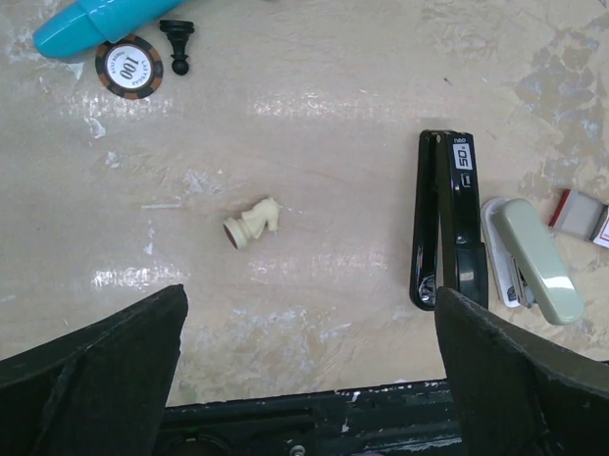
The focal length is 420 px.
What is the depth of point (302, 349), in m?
0.350
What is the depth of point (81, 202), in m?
0.281
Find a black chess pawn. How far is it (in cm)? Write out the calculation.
Position in the image: (177, 42)
Opposite edges: (177, 20), (177, 74)
Apparent span = 74 - 20 = 54 px
Actual span ~ 3.2 cm
Distance from the camera = focal length * actual span / apparent span = 420 * 3.2 / 54 = 24.9 cm
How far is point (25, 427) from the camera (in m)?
0.068
